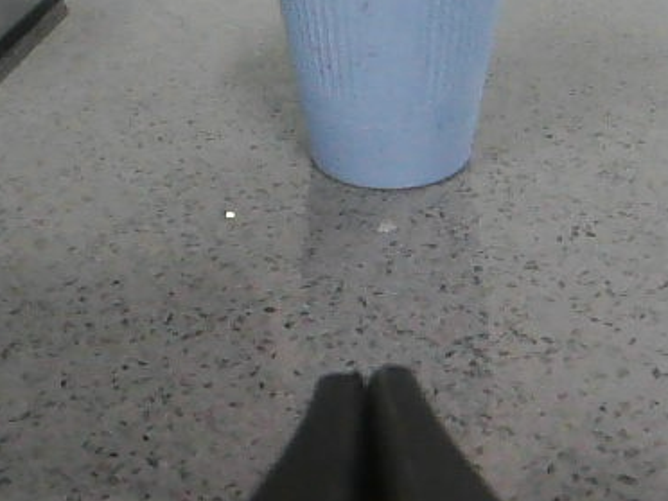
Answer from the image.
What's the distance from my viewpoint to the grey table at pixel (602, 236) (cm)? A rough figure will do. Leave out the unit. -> 26
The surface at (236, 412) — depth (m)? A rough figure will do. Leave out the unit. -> 0.20
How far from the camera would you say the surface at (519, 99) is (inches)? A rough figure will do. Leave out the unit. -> 13
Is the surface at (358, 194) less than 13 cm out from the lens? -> no
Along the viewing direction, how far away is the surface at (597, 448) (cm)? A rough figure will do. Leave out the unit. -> 19
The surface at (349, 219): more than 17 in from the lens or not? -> no
